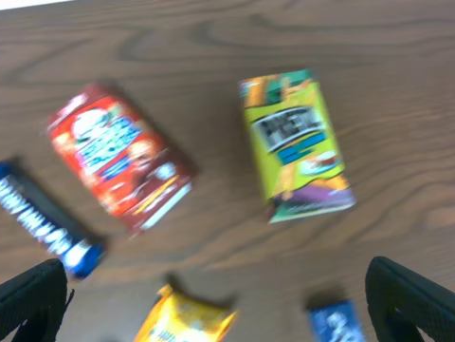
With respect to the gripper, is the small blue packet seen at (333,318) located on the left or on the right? right
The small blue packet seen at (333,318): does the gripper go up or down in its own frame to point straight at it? down
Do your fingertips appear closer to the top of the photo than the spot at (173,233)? no
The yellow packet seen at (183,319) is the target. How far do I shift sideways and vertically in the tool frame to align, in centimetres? left: 2.4 cm and down: 14.7 cm
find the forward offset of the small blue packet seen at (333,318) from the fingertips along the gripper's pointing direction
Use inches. 4.4 in
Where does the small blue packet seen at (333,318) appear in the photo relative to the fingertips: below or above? below
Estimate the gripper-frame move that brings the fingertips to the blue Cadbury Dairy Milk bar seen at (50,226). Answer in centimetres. left: 14.6 cm, down: 9.1 cm and forward: 15.8 cm
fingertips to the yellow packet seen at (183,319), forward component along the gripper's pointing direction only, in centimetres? 10.7 cm
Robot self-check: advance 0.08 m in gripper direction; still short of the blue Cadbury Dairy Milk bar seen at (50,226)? yes
